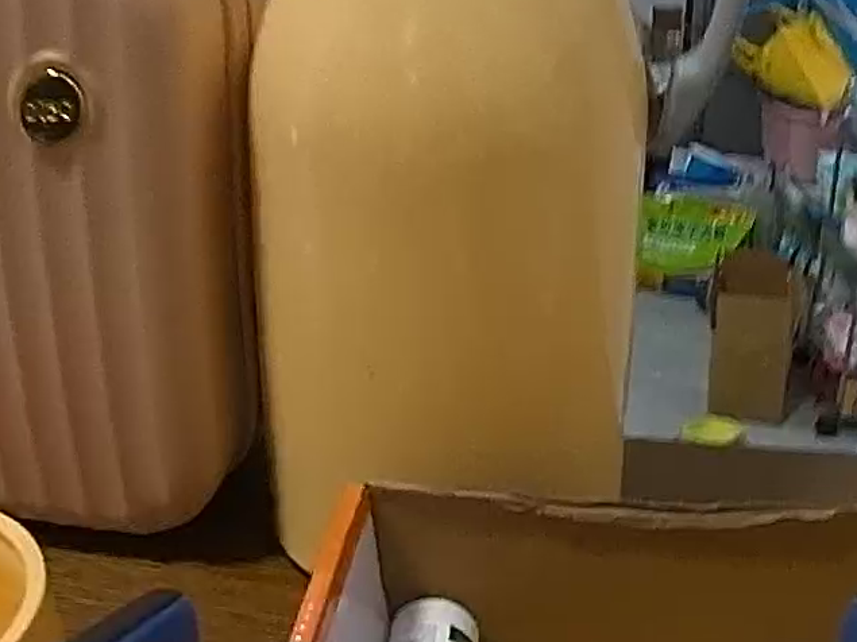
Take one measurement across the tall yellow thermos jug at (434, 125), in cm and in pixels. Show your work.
True size ≈ 14.0 cm
Edges: (250, 104), (658, 151)
Size in the image = √((658 − 250)² + (151 − 104)²) = 411 px
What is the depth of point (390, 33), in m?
0.293
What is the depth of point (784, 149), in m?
2.543
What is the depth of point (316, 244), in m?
0.320
